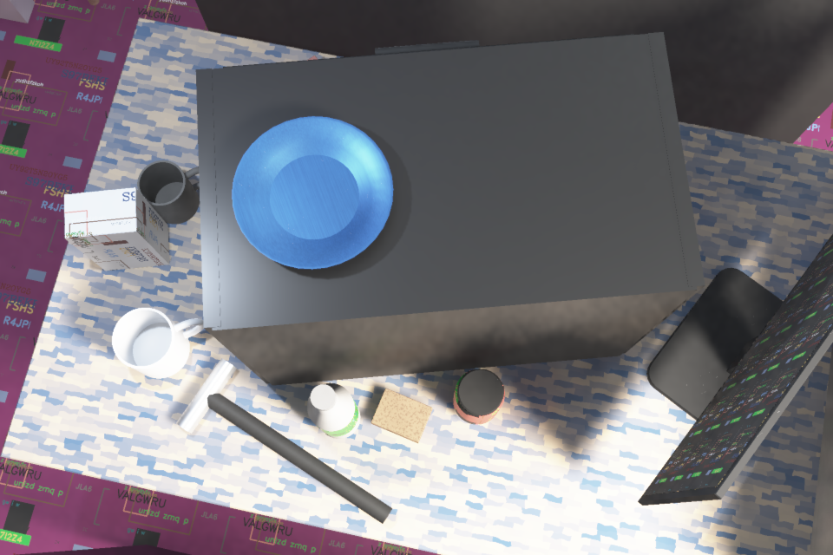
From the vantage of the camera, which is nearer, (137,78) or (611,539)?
(611,539)

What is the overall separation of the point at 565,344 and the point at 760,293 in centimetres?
34.6

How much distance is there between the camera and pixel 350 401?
1231 mm

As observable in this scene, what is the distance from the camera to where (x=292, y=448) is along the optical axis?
1336mm

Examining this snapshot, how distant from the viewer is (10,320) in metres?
2.358

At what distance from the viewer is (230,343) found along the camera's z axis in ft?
3.489

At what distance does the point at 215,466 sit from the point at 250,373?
0.140 meters

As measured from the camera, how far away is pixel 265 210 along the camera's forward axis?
1.014 m

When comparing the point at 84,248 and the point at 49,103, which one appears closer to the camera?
the point at 84,248

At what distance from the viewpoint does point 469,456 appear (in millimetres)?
1356

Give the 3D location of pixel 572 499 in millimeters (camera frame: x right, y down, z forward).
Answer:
(217, 309, 1340)

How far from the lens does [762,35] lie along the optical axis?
1.515m

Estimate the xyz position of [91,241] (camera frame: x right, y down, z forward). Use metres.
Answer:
(-0.435, -0.048, 1.287)

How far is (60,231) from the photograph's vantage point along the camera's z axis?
2413mm

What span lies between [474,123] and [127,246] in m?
0.554

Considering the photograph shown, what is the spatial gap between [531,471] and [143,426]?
554 millimetres

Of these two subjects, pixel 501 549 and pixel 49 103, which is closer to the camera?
pixel 501 549
